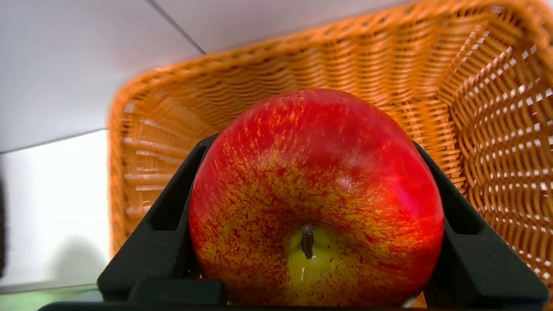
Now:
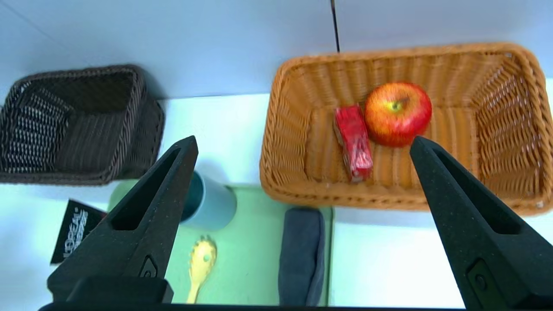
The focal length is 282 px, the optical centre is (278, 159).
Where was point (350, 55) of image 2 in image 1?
[223, 57]
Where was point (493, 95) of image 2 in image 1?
[474, 80]
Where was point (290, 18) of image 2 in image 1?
[66, 17]
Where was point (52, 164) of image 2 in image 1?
out of view
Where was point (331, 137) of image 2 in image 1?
hidden
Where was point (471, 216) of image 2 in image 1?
on the gripper
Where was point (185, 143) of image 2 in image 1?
on the gripper
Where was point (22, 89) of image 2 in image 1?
out of view
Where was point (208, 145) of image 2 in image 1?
[75, 219]
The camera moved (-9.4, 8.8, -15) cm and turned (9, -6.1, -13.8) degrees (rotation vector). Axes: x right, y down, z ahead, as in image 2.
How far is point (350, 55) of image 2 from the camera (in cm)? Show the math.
Same point in image 1: (223, 57)
Lens distortion: small
Corrected for the turn = (223, 57) rotated by (-9, 6.1, 13.8) degrees = (274, 99)
Shift in x = 274 - 350 = -76 px
Pixels from centre = 274 - 278 = -4 px
Depth = (focal length * move right - pixels from centre * move ahead) / shift = (282 * (-9.4) - (-4) * (-15)) / (-76) = (-2650.8 - 60) / (-76) = -2710.8 / (-76) = 35.7 cm
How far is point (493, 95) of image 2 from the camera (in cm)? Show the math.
Same point in image 1: (474, 80)
Lens distortion: small
Corrected for the turn = (474, 80) rotated by (-9, 6.1, 13.8) degrees = (527, 176)
Shift in y = 176 - 95 = 81 px
Pixels from centre = 176 - 159 = 17 px
Depth = (focal length * move down - pixels from centre * move ahead) / shift = (282 * 8.8 - 17 * (-15)) / 81 = (2481.6 - (-255)) / 81 = 2736.6 / 81 = 33.8 cm
